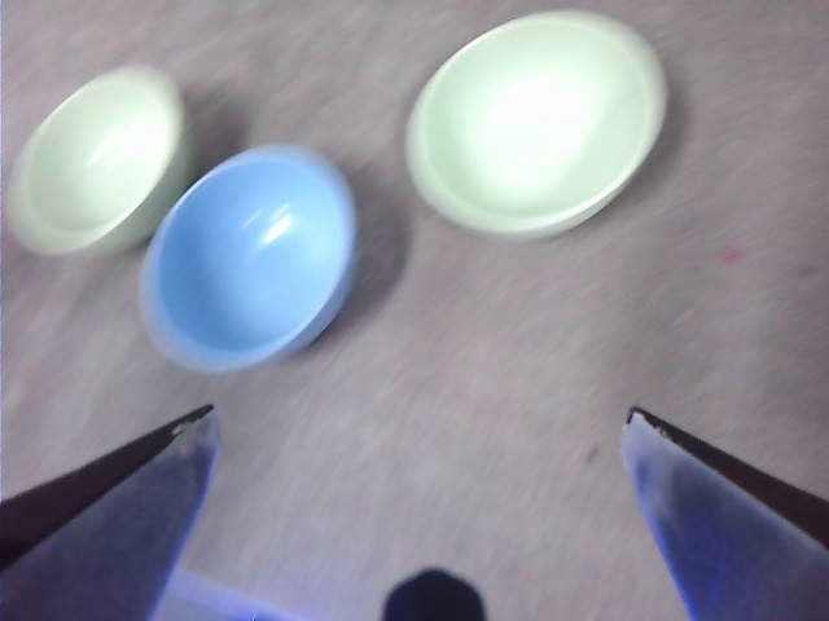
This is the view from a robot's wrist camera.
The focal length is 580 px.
In the direction the gripper is pointing, how far off is the round blue ribbed bowl at column 250, row 255, in inches? Just the number.
11.4
How should I move, left or right, to get my gripper in line with the pale green ribbed bowl at column 538, row 124?
right
What side-to-side motion aligns the claw with the round blue ribbed bowl at column 250, row 255, in inches? Just the number. Count right as positive.
-4.9
Given the gripper's current pointing direction, how far ahead of the fingertips is the pale green ribbed bowl at column 538, row 124, in inches? Just the number.
11.4
in gripper frame, up/down to the pale green ribbed bowl at column 538, row 124, in inches? Just the number. Positive means up.
1.8
